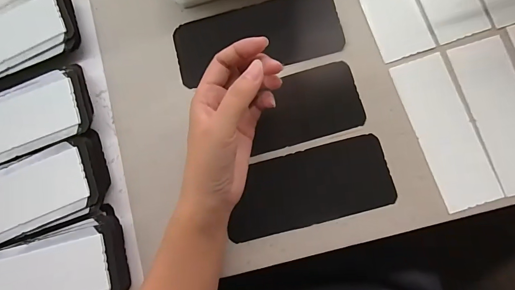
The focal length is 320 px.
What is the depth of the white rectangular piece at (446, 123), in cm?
31.0
